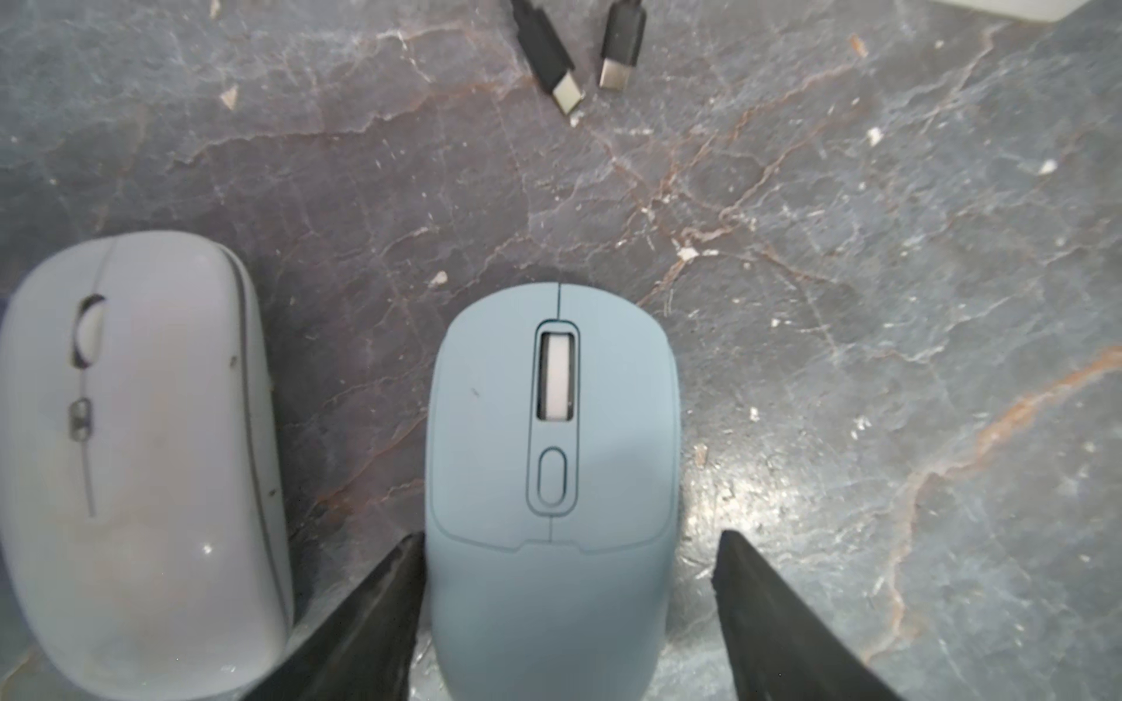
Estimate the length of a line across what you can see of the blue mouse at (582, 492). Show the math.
Actual span ≈ 5.4 cm
Edges: (426, 492), (677, 492)
Span in the image = 677 - 426 = 251 px
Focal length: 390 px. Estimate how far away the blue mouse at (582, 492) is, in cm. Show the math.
Depth = focal length · actual span / span in the image = 390 · 5.4 / 251 = 8.4 cm
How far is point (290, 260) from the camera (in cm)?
10.9
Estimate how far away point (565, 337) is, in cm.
9.1
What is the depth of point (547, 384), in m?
0.088
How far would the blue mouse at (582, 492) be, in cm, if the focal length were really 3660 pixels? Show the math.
Depth = focal length · actual span / span in the image = 3660 · 5.4 / 251 = 78.7 cm
